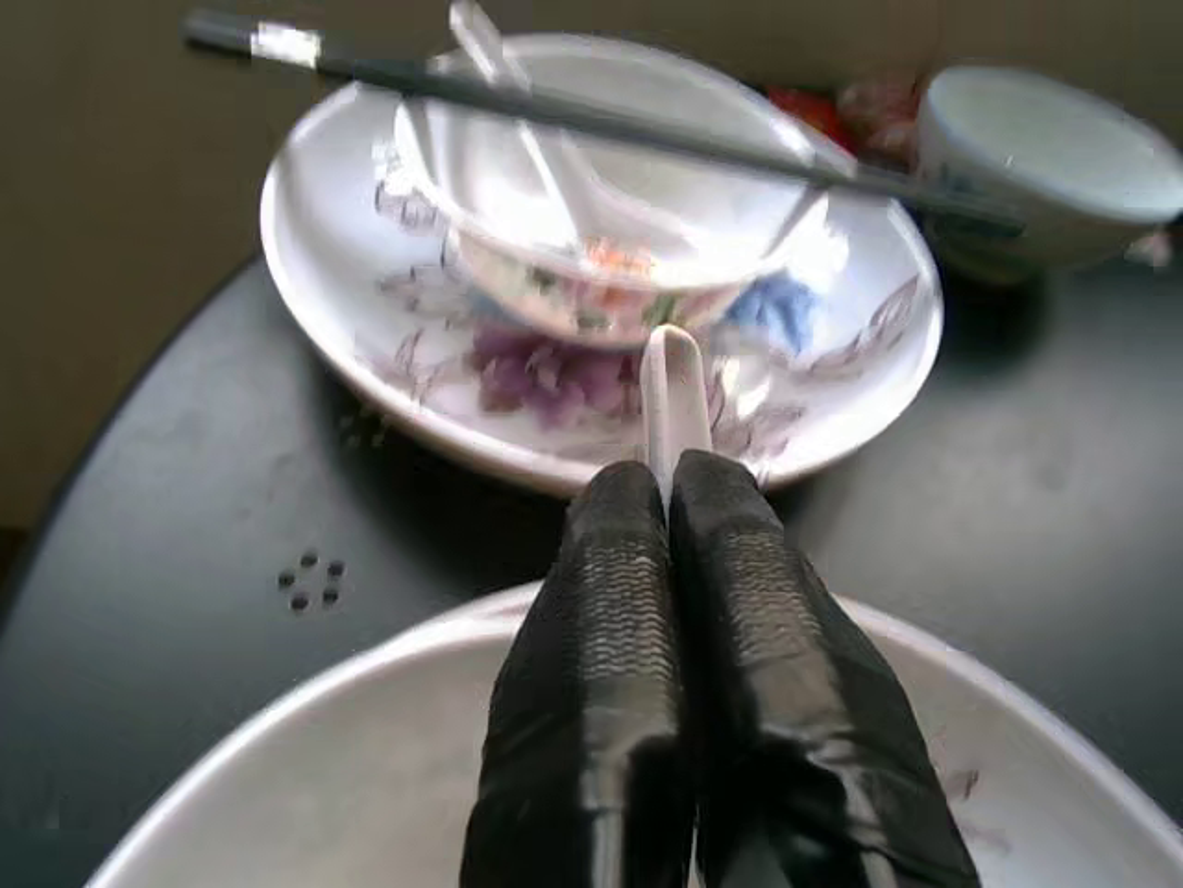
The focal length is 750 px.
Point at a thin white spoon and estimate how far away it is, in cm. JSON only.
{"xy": [673, 382], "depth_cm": 12.1}
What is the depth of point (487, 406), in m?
0.216
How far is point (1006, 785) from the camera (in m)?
0.142
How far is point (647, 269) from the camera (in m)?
0.237
